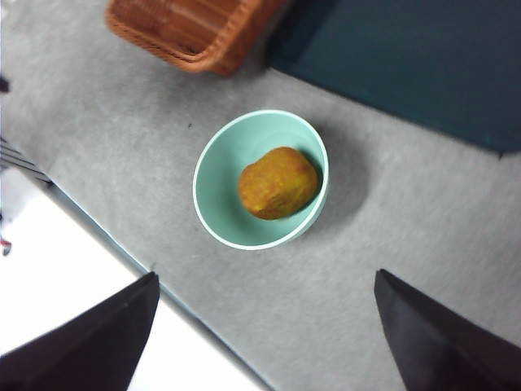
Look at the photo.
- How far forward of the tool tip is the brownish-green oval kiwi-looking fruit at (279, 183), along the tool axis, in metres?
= 0.179
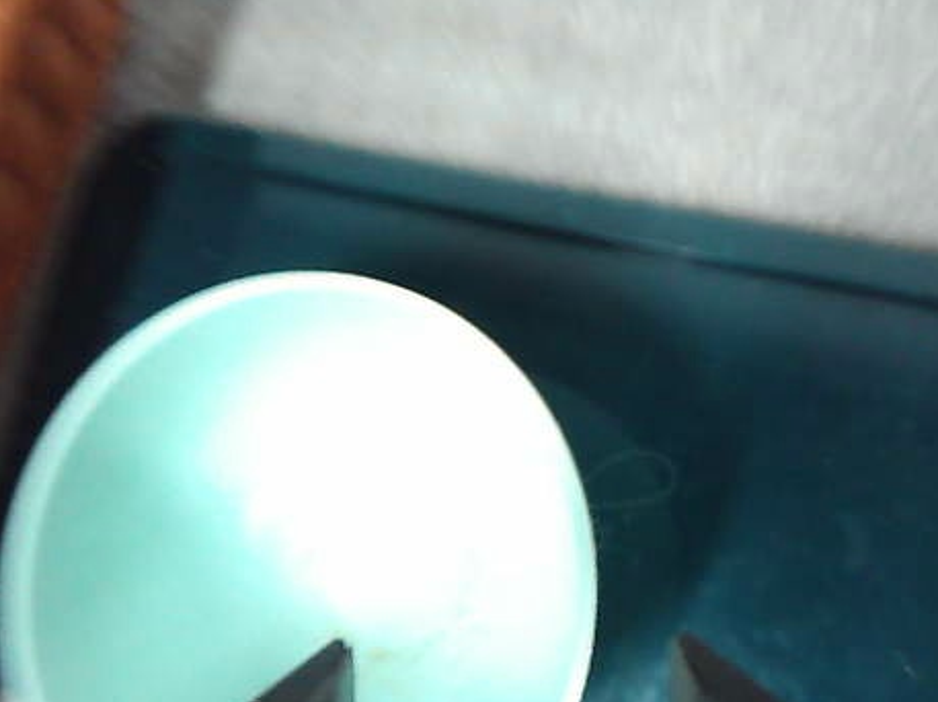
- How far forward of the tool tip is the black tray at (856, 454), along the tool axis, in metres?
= 0.080
